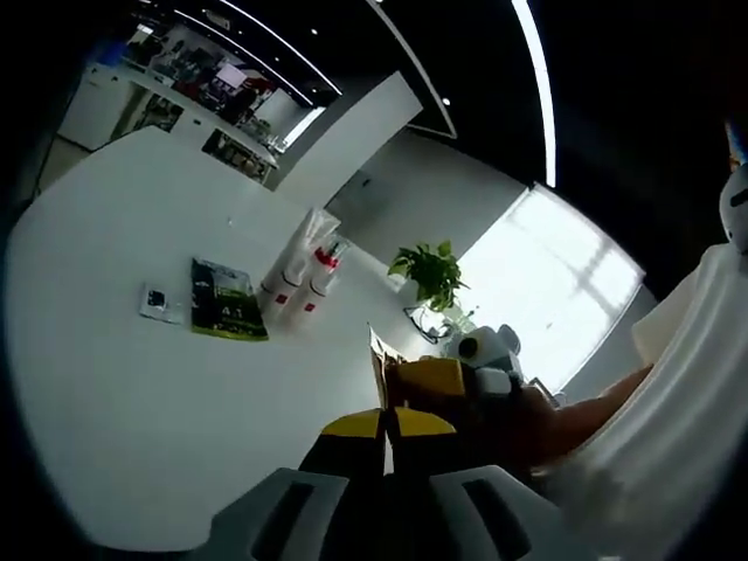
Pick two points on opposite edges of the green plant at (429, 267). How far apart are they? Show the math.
Physical size ≈ 31.2 cm
Opposite edges: (408, 247), (455, 292)
Size in pixels = √((455 − 408)² + (292 − 247)²) = 65 px
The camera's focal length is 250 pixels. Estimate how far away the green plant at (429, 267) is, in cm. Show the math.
Distance from the camera = focal length × physical size ÷ size in pixels = 250 × 31.2 ÷ 65 = 120.0 cm
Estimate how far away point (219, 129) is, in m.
1.376
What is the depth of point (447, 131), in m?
2.769
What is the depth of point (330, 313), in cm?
54.1
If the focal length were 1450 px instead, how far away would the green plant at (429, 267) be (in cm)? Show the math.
Distance from the camera = focal length × physical size ÷ size in pixels = 1450 × 31.2 ÷ 65 = 696.0 cm
